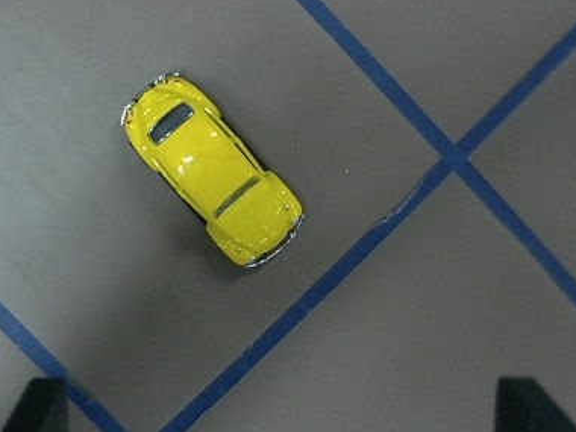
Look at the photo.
- what length is the small glossy yellow beetle car
- 114 millimetres
- Looking at the picture, what's the actual width of the small glossy yellow beetle car?
- 41 millimetres
